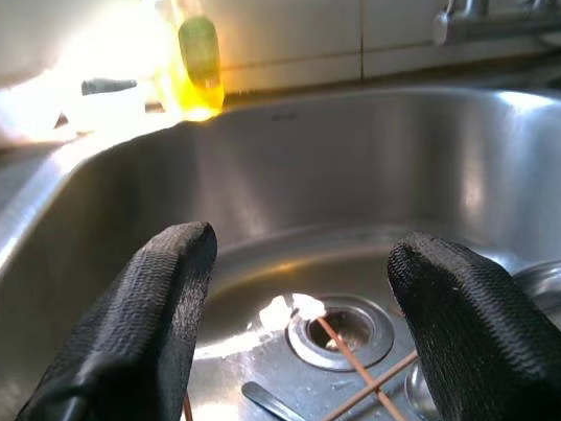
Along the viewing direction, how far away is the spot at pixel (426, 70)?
Approximately 54.1 cm.
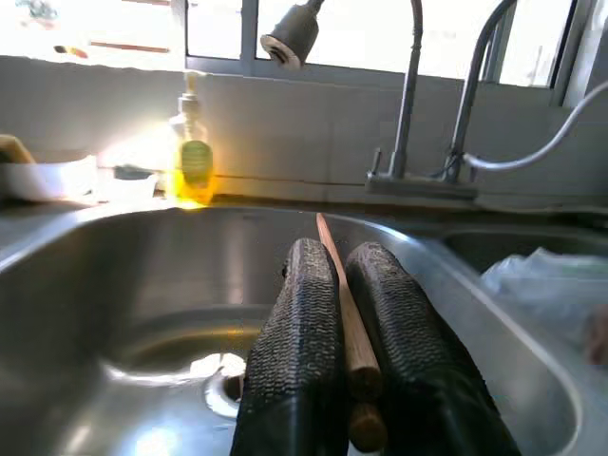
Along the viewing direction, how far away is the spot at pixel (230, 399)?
Approximately 48.7 cm.
